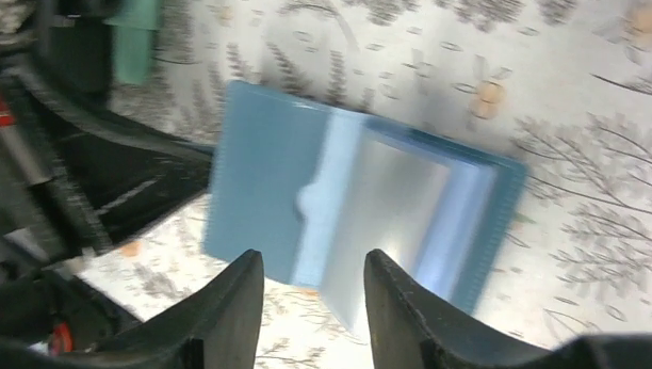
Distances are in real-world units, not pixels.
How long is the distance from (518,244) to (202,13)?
225 mm

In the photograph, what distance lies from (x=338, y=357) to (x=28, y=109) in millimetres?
205

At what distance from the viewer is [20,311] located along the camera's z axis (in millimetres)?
386

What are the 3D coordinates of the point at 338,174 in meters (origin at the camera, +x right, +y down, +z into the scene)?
(0.006, -0.005, 0.237)

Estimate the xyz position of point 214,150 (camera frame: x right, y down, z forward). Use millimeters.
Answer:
(-65, -19, 267)

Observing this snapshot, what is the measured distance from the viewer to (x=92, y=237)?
0.730ft

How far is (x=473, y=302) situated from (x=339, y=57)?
0.464 feet

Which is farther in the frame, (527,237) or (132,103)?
(132,103)

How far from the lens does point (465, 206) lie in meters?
0.209

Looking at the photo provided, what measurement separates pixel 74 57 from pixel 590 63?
0.981 ft

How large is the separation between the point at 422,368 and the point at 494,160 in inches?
6.40

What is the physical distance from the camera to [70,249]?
8.37 inches

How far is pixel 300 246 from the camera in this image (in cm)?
25.0

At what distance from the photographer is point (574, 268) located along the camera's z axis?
200 millimetres

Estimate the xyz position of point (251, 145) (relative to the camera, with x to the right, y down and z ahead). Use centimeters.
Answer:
(-3.9, -2.0, 24.3)

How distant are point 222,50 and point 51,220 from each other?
0.139 metres

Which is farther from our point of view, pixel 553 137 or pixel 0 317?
pixel 0 317

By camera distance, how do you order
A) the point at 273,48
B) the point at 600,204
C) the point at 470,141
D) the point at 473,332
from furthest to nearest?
the point at 273,48 > the point at 470,141 > the point at 600,204 > the point at 473,332

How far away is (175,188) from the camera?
0.254 meters

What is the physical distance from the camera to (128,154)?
232mm

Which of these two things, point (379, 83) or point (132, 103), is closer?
point (379, 83)

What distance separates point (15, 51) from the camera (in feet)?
0.674

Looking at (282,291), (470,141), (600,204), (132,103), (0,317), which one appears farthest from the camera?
(0,317)
